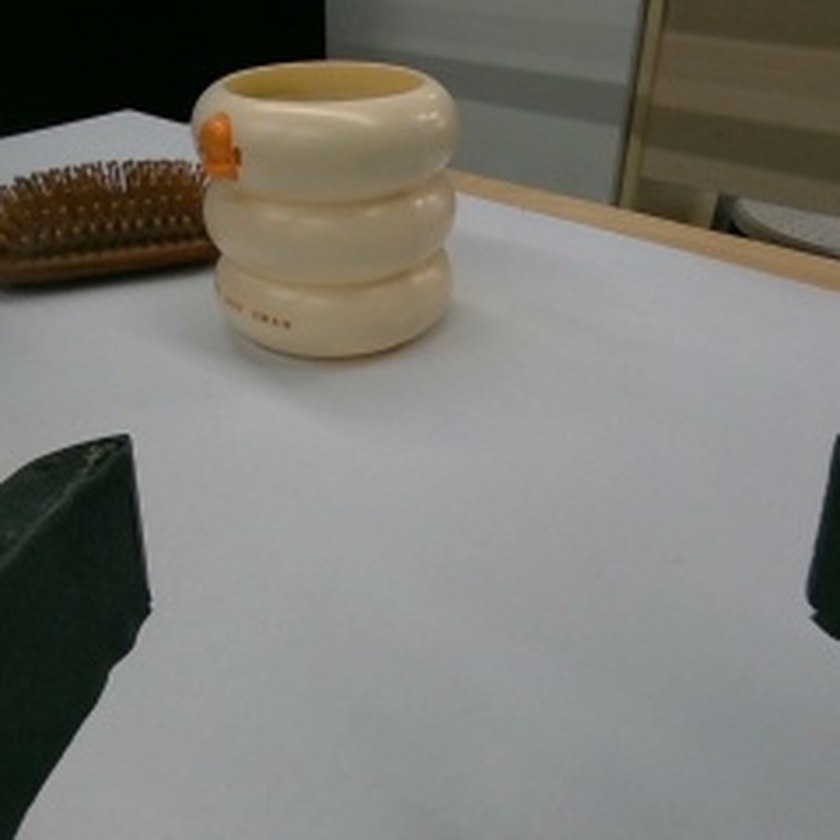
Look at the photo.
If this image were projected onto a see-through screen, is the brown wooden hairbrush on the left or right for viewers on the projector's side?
left
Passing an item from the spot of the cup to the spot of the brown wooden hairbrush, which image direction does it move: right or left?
left
